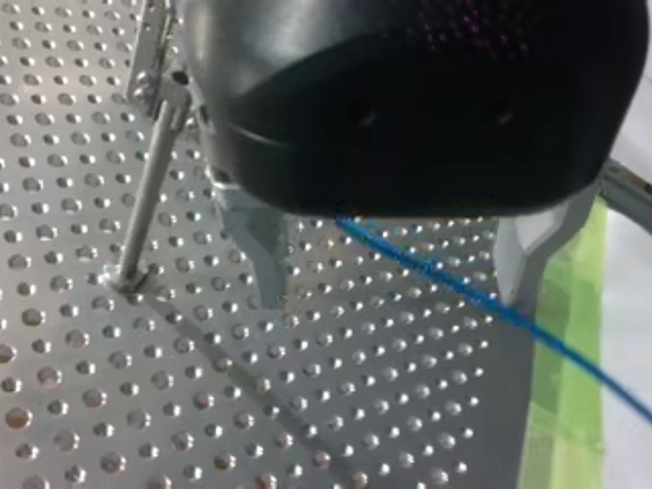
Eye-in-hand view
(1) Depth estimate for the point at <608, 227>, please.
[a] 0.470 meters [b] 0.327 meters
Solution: [a]
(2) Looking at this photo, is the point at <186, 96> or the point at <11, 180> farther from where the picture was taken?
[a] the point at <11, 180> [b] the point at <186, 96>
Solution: [a]
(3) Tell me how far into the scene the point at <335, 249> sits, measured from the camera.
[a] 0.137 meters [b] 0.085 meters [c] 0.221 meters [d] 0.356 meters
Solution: [d]
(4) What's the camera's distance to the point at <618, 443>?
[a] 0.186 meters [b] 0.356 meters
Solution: [b]
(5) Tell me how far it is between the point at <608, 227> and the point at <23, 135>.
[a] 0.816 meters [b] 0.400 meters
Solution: [b]
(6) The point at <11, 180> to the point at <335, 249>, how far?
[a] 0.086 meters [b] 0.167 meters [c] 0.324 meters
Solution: [b]
